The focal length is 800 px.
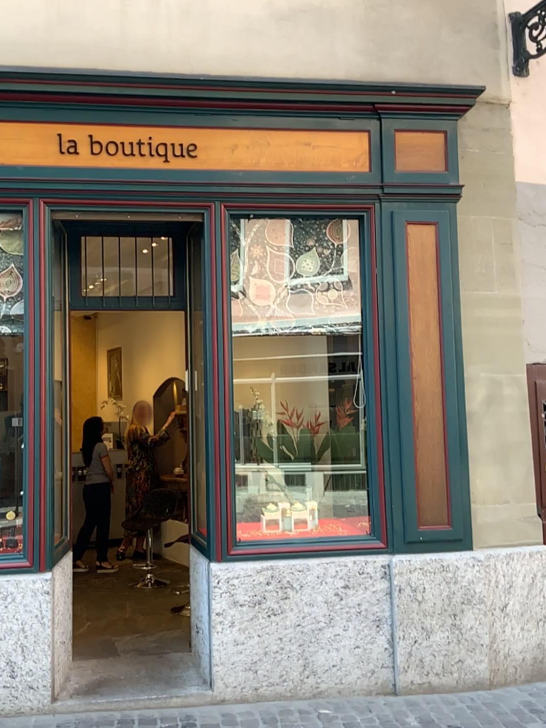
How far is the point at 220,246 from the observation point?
4753mm

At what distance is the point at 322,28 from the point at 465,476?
2890 mm

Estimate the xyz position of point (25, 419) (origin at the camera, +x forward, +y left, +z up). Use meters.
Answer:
(4.45, 1.38, -0.31)

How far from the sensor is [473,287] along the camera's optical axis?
5.02 m

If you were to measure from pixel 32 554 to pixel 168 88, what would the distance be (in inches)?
108

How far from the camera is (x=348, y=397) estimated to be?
5.02 meters

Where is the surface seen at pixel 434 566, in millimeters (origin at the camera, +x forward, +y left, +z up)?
(4778, -951, -1187)

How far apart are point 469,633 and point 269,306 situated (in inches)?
89.2

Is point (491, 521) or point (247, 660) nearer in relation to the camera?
point (247, 660)

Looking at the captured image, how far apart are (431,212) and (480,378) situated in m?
1.06

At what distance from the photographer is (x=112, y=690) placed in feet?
14.9

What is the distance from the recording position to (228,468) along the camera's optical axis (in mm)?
4701

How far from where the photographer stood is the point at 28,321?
4.47 m

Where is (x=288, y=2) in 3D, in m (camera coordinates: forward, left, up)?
(4.96, -0.10, 2.25)

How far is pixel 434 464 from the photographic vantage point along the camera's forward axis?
4834 millimetres

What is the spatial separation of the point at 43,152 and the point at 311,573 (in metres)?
2.86

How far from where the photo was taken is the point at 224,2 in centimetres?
487

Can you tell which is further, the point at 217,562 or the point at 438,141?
the point at 438,141

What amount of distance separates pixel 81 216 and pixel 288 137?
132 cm

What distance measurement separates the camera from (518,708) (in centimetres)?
444
